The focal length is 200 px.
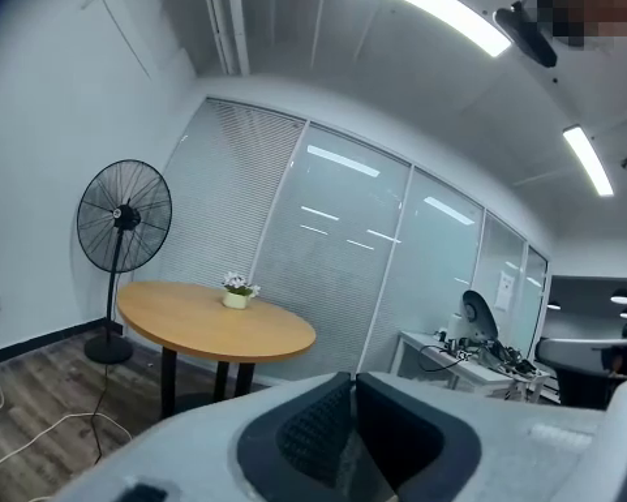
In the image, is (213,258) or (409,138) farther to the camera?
(409,138)

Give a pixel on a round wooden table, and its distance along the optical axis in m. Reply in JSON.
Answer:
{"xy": [215, 318], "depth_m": 0.809}

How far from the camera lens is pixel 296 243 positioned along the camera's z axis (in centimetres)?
163.3

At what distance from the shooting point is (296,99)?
177.1 cm

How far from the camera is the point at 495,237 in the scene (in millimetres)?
1829

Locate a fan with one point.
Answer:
(124, 223)

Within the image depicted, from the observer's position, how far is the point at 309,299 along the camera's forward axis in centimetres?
159.7

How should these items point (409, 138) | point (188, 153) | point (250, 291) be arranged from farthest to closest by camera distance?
point (409, 138) > point (188, 153) > point (250, 291)

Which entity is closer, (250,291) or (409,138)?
(250,291)

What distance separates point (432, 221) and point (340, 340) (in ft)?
4.861

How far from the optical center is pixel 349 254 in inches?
65.19

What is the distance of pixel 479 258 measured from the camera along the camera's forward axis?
1.774m

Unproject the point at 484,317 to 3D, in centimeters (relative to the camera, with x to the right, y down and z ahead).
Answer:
(134.2, 50.4, 113.2)

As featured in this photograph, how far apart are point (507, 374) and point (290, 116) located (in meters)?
2.672

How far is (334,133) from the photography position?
5.765 ft

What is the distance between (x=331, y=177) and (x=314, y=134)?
463mm

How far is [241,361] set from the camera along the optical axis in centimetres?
55.5

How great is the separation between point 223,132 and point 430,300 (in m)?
2.549

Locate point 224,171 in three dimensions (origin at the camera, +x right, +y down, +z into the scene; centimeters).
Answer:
(-77.2, -68.9, 164.8)
